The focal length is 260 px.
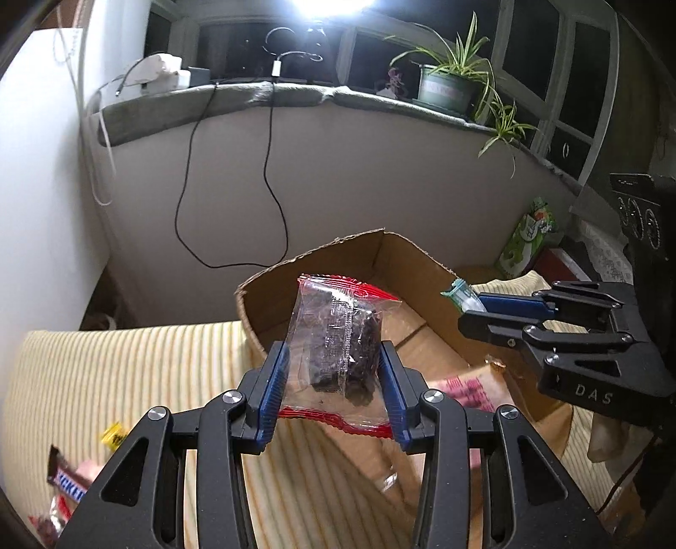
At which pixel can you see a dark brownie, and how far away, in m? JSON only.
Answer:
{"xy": [338, 351], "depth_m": 0.099}

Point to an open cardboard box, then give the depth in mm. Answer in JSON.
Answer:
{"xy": [321, 262], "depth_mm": 228}

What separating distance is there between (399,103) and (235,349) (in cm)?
49.1

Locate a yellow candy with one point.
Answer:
[114,435]

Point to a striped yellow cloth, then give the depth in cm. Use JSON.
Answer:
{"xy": [127, 380], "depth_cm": 15.9}

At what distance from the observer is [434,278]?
23.8cm

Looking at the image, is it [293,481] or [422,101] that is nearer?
[293,481]

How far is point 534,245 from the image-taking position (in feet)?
2.179

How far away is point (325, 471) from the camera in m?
0.147

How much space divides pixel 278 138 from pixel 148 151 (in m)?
0.240

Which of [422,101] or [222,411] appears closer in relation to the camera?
[222,411]

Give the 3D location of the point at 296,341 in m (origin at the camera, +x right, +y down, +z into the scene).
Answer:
(-0.015, 0.025, 0.105)

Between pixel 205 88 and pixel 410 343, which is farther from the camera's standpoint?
pixel 205 88

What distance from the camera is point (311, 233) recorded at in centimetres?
55.8

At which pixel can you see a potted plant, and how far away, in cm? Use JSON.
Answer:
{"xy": [448, 89], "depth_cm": 42.8}

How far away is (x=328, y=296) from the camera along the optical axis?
117mm

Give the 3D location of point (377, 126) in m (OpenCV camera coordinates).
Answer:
(0.085, -0.290, 0.423)

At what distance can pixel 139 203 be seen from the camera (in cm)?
37.8

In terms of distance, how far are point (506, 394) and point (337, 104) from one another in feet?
1.550

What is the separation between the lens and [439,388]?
0.543 feet

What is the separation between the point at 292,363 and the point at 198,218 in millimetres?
444

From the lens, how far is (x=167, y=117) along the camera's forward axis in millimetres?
305
